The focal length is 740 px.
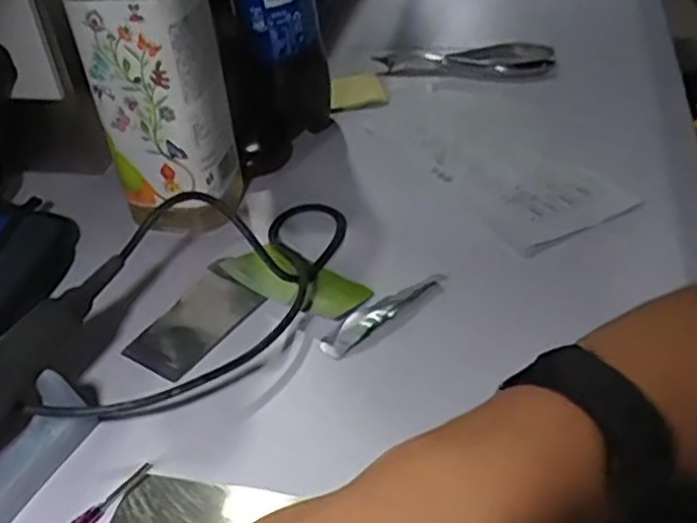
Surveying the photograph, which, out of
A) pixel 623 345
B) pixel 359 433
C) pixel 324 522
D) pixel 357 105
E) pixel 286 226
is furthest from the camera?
pixel 357 105

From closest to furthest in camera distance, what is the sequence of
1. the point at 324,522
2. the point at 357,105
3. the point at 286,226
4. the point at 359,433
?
the point at 324,522 → the point at 359,433 → the point at 286,226 → the point at 357,105

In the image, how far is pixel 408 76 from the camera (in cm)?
70.8

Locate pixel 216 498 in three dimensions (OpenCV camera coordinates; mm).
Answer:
(-61, 110, 338)

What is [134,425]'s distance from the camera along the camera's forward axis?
372 mm

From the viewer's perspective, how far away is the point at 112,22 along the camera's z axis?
423 millimetres

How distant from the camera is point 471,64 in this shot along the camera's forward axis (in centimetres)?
71.2

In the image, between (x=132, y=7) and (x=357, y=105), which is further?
(x=357, y=105)

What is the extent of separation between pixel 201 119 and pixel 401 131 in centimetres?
20.0

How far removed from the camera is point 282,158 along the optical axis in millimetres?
577

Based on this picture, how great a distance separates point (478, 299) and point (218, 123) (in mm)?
203

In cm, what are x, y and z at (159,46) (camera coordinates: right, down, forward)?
(-10.8, -12.3, 42.9)

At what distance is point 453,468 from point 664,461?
0.084 metres

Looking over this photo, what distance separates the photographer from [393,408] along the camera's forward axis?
0.394m

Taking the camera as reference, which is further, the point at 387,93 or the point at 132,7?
the point at 387,93

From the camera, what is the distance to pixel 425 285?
450 millimetres

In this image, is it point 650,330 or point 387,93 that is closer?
point 650,330

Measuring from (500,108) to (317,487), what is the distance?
0.406m

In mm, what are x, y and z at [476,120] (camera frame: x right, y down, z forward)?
(106, -117, 629)

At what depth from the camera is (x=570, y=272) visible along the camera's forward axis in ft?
1.557

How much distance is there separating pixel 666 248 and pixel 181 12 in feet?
1.102

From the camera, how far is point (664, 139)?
567mm

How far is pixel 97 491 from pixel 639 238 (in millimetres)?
363
